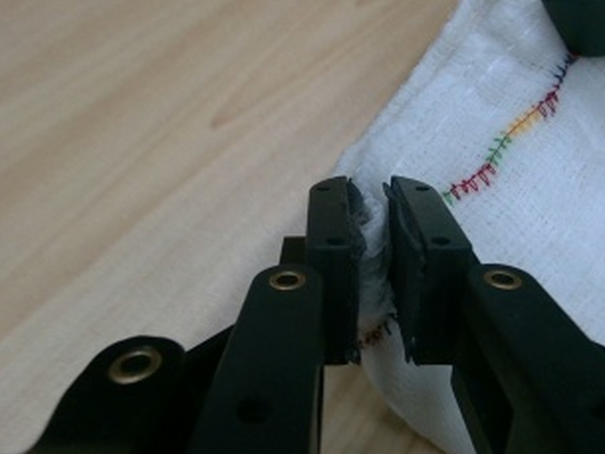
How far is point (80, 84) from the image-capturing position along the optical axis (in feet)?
0.53

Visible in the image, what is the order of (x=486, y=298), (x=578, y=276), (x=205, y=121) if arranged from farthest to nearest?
(x=205, y=121) → (x=578, y=276) → (x=486, y=298)

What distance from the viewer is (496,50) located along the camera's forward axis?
116 mm

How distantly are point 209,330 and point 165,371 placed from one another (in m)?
0.06

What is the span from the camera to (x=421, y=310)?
3.05 inches

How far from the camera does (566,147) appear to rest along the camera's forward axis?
11.1 cm

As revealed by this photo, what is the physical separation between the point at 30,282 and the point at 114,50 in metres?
0.09

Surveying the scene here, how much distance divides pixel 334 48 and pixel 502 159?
0.262 ft

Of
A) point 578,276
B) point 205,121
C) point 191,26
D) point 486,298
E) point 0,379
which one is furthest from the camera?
point 191,26

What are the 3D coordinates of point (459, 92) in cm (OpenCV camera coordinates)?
(4.4, -3.8, 11.6)

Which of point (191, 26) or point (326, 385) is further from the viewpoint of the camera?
point (191, 26)

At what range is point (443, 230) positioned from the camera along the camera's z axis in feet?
0.26

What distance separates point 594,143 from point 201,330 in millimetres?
119

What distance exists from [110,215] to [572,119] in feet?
0.46

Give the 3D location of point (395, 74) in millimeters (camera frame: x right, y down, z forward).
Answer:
(33, -54, 151)

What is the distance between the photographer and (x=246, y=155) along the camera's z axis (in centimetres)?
14.2

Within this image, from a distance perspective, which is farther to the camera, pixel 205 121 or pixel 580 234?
pixel 205 121

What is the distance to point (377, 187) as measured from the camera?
0.349 ft

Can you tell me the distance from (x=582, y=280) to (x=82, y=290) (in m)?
0.13

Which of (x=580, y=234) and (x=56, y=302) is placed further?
(x=56, y=302)

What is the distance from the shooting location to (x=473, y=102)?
115 mm

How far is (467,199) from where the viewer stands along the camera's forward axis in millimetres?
107

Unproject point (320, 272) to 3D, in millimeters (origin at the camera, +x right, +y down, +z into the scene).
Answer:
(3, 8, 78)
